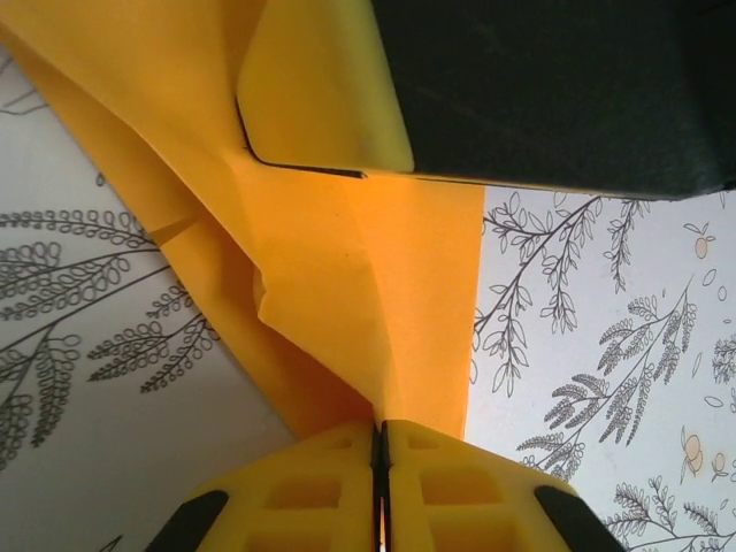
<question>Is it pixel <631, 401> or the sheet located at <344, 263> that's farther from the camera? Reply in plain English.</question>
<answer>Pixel <631, 401>, I'd say.</answer>
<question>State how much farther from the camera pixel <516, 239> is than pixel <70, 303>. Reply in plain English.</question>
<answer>Something like 0.049 meters.</answer>
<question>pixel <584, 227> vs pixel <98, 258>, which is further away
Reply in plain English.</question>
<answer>Pixel <584, 227> is further away.</answer>
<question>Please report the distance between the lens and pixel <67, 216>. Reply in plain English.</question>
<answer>Approximately 0.072 meters.</answer>
